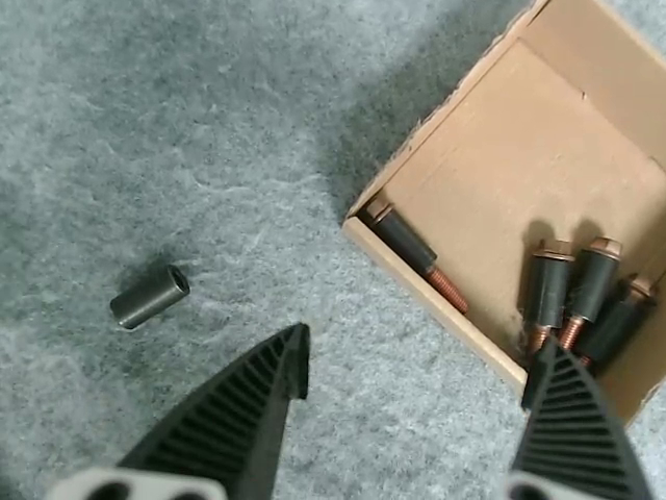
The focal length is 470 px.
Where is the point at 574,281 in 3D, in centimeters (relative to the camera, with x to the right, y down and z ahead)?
(11.7, 1.6, 24.2)

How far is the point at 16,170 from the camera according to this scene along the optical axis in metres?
0.238

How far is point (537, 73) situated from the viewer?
0.828ft

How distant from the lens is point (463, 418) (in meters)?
0.248

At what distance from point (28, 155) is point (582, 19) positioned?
0.276m

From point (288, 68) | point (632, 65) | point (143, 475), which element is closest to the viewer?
point (143, 475)

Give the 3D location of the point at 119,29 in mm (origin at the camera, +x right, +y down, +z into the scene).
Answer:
(-117, -114, 243)

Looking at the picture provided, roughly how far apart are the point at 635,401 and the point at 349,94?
20.0 cm

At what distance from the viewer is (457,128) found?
25.0cm

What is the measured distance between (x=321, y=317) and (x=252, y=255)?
48 millimetres

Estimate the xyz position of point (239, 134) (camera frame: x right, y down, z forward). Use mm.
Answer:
(-55, -60, 245)

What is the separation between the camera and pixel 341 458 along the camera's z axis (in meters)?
0.243

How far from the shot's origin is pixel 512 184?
251mm

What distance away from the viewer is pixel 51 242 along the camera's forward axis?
23.8 centimetres

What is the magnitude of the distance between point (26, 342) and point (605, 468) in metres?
0.258

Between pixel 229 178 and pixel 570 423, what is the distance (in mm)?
200

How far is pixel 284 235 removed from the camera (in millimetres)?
245

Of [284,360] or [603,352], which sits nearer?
[284,360]

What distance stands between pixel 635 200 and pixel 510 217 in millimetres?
70

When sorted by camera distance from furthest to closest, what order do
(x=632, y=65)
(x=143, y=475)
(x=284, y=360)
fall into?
(x=632, y=65) > (x=284, y=360) > (x=143, y=475)

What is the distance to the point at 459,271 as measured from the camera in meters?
0.248

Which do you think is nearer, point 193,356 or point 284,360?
point 284,360

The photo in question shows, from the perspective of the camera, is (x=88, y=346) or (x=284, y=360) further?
(x=88, y=346)
